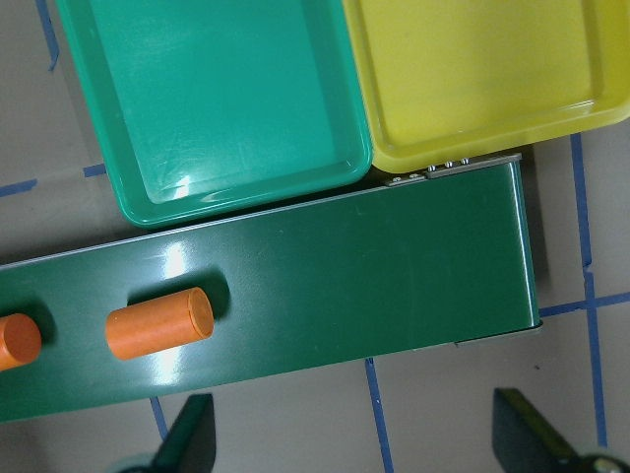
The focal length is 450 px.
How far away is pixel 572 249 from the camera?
0.464 m

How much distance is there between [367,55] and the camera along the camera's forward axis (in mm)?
431

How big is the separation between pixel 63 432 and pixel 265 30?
49.5 cm

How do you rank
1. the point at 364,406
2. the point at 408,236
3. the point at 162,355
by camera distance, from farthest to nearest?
1. the point at 364,406
2. the point at 162,355
3. the point at 408,236

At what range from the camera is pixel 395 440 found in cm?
51.2

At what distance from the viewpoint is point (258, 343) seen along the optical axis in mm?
422

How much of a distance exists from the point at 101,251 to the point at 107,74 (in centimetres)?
17.4

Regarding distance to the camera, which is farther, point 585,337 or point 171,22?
point 585,337

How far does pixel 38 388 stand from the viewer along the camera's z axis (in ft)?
1.431

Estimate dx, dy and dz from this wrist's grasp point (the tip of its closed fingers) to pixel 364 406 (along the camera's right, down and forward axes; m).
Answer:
(0.038, 0.132, 0.345)

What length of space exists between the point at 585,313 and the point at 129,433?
0.519 m

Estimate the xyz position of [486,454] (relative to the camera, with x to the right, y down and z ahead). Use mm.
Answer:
(188, 250, 513)

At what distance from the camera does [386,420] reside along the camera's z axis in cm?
50.7

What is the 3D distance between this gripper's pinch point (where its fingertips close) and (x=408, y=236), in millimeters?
255

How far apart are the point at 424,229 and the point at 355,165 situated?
88mm

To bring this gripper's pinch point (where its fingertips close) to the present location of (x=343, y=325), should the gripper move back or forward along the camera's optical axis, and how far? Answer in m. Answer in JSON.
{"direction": "forward", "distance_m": 0.255}

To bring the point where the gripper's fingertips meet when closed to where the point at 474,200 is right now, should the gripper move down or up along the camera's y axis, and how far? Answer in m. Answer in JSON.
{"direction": "up", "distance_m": 0.088}

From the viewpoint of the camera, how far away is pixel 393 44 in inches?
16.95

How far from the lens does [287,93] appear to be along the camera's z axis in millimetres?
438

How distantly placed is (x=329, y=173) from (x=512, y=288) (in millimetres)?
196

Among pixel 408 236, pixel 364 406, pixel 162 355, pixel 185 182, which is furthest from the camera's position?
pixel 364 406

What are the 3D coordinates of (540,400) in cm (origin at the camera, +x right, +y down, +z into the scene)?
(24.2, 18.4, 49.9)

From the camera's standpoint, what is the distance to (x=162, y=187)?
0.463 metres

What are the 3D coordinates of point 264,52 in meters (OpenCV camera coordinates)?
(-0.054, -0.172, 0.432)

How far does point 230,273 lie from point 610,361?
0.414m

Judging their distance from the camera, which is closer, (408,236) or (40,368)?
(408,236)

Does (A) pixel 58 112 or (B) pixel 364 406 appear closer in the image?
(A) pixel 58 112
